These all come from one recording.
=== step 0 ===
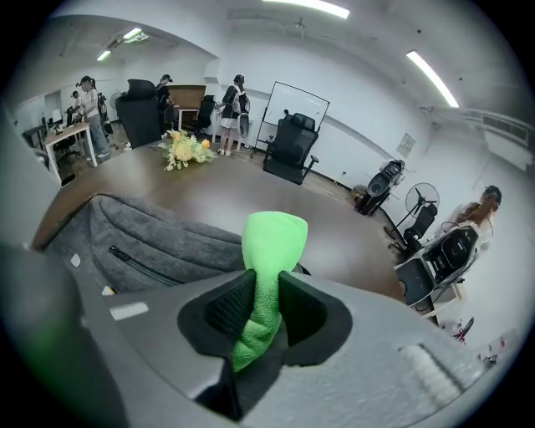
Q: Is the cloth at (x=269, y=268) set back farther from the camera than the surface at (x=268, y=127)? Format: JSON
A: {"result": false}
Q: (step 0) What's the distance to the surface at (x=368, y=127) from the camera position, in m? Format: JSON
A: {"result_m": 2.19}
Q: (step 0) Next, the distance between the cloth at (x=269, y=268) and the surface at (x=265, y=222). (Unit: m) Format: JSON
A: {"result_m": 0.04}
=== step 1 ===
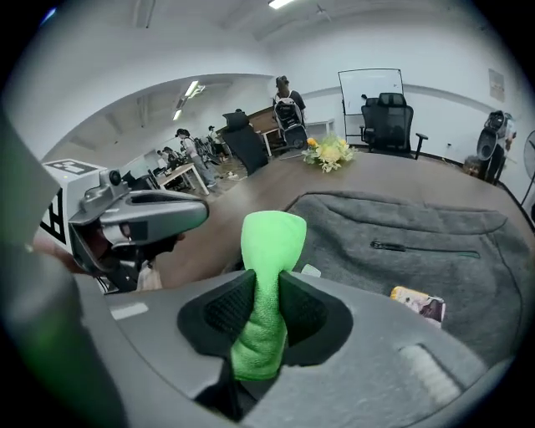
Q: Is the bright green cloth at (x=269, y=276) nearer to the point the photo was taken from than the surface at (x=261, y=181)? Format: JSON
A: {"result": true}
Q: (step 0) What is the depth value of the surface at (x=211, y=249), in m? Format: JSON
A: {"result_m": 0.15}
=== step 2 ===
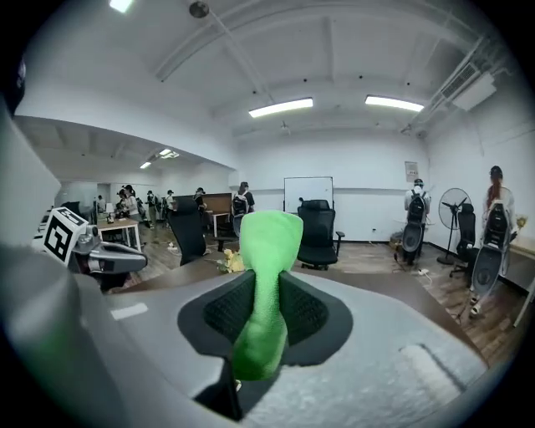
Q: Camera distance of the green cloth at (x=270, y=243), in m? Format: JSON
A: {"result_m": 0.11}
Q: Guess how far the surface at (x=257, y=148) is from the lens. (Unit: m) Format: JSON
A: {"result_m": 3.64}
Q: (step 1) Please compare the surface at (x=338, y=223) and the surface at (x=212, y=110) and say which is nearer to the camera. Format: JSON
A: {"result": "surface at (x=338, y=223)"}
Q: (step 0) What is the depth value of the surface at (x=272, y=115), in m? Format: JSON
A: {"result_m": 2.34}
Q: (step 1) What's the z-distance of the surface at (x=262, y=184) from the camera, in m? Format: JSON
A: {"result_m": 0.46}
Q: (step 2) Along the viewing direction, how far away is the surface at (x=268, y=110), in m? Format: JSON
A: {"result_m": 1.96}
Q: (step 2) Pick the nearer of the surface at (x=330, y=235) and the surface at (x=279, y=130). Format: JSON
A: {"result": "surface at (x=330, y=235)"}
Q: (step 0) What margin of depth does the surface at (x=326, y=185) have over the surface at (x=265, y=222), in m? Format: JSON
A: {"result_m": 2.88}
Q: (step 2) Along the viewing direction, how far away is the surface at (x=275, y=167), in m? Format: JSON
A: {"result_m": 3.51}
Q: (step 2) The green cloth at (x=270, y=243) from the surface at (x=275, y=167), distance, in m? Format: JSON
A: {"result_m": 3.62}
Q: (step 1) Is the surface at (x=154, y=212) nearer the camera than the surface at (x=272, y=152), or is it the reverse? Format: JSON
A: {"result": "surface at (x=154, y=212)"}
